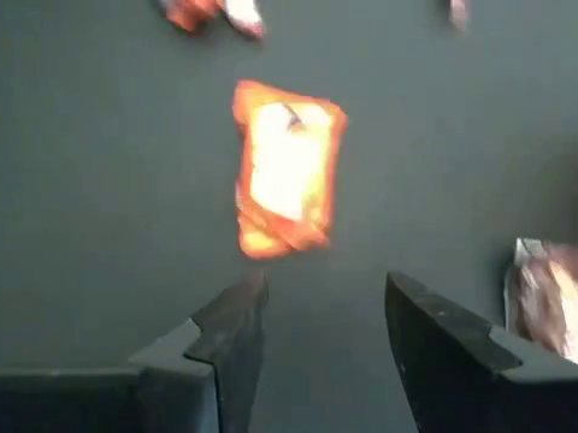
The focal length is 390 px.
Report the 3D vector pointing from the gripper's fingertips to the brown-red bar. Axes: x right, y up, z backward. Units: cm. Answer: (11.0, -1.9, -7.1)
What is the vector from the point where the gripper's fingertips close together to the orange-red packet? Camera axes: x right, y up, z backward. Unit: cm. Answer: (-1.2, 4.2, -7.1)
